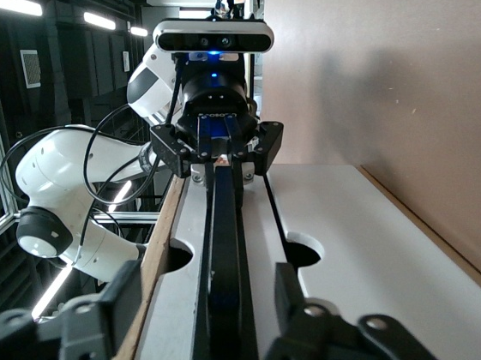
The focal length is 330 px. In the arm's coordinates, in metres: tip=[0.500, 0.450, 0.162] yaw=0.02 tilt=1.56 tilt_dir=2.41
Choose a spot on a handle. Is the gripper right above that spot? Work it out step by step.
Handle: pixel (224, 267)
Spot straight below the gripper: right of the picture
Gap right in the picture: about 0.024 m (measured in the arm's xy plane; from this camera angle, the point appears left of the landing spot)
Gap up in the picture: about -0.002 m
Picture right, in the arm's axes = (cos(yaw), sin(yaw)) = (cos(0.02), sin(0.02)) = (1.000, 0.020)
Picture up, in the arm's axes = (-sin(yaw), cos(yaw)) = (-0.020, 1.000)
Move = gap right * picture right + gap up * picture up = 0.024 * (1.000, 0.020) + (-0.002) * (-0.020, 1.000) = (0.024, -0.002) m
Target = tip + move = (0.500, 0.450) + (0.024, -0.002) = (0.524, 0.448) m
Distance to move = sqrt(0.024^2 + (-0.002)^2) = 0.024 m
Lined up (within 0.02 m)? 0.024 >= 0.02, so no
